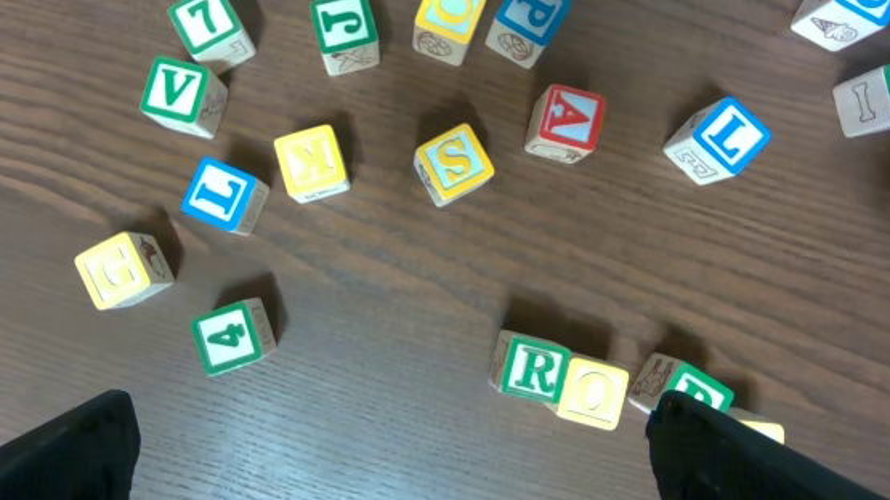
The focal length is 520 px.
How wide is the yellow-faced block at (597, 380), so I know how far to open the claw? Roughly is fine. about 3 cm
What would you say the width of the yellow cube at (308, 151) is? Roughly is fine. about 3 cm
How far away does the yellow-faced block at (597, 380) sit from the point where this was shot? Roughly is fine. about 25 cm
